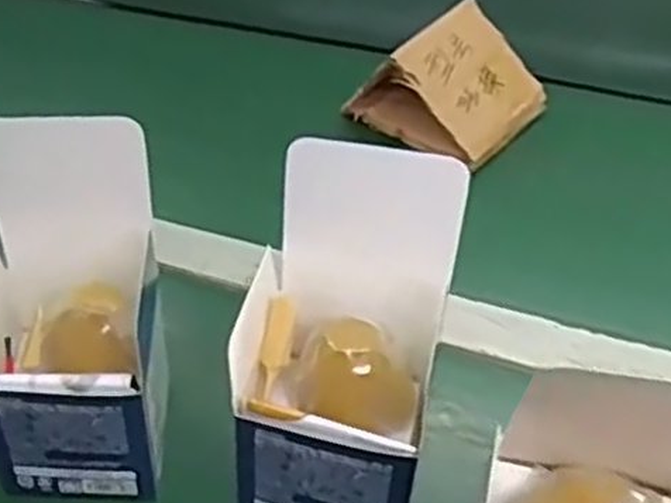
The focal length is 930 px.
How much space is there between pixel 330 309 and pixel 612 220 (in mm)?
474

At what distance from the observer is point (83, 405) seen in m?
0.42

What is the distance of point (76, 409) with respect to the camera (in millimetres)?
426

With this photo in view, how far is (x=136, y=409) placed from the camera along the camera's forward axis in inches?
16.94

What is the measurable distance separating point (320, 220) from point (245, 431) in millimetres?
104

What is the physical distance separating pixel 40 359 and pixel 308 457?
0.14 meters

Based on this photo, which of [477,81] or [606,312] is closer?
[477,81]

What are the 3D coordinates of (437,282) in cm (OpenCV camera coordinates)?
(4.6, 1.4, 44.5)

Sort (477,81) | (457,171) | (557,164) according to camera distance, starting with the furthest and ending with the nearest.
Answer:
(557,164)
(477,81)
(457,171)

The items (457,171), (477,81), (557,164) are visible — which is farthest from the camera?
(557,164)

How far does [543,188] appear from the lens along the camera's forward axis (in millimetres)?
859

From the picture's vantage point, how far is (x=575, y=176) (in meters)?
0.85

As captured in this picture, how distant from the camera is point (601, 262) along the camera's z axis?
0.88 m

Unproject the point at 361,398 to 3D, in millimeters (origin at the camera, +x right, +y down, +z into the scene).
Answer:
(11, 69, 448)

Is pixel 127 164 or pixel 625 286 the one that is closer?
pixel 127 164

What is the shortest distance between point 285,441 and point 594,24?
810mm

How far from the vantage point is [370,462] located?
0.42m

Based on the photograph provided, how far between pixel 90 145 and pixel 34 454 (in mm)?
159

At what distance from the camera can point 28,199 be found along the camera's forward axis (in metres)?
0.46

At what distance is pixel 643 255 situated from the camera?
0.87 metres

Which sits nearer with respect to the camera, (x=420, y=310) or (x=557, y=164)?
(x=420, y=310)

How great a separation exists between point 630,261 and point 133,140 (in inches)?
22.38

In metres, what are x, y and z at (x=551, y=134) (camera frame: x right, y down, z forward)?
(0.182, -0.101, 0.835)
